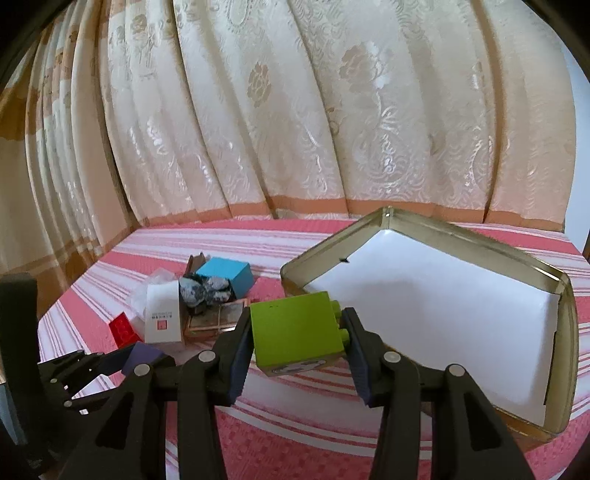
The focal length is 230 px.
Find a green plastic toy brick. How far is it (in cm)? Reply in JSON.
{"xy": [297, 334], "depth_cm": 9.4}
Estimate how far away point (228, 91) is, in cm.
32.7
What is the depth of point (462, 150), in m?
0.269
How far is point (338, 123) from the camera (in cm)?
32.5
